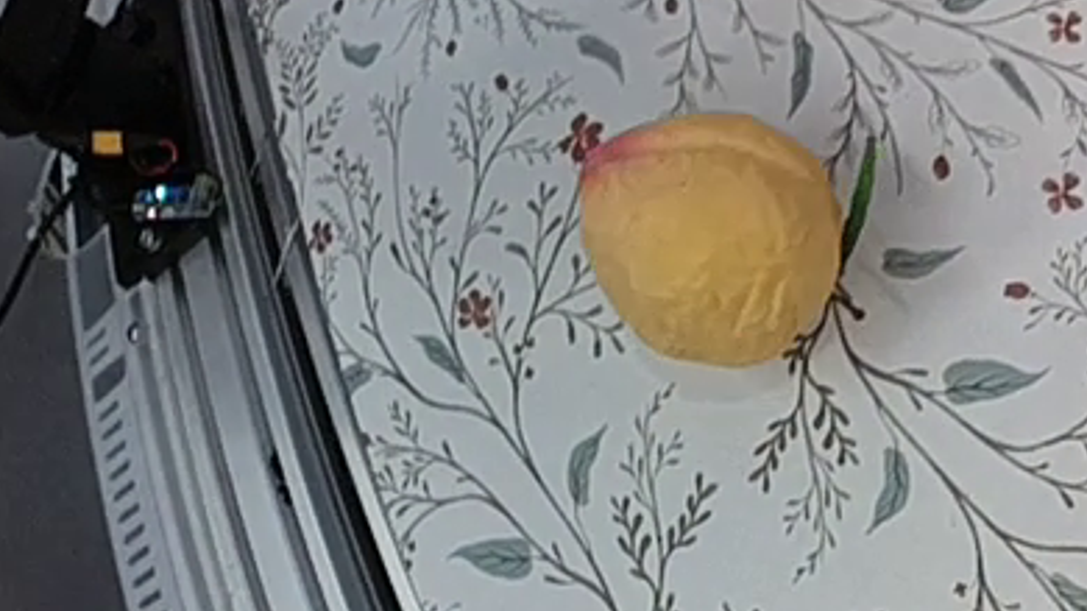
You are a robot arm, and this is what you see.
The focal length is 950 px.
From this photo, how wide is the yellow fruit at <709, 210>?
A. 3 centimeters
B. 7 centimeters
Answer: B. 7 centimeters
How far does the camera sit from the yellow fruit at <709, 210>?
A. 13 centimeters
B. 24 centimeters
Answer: B. 24 centimeters
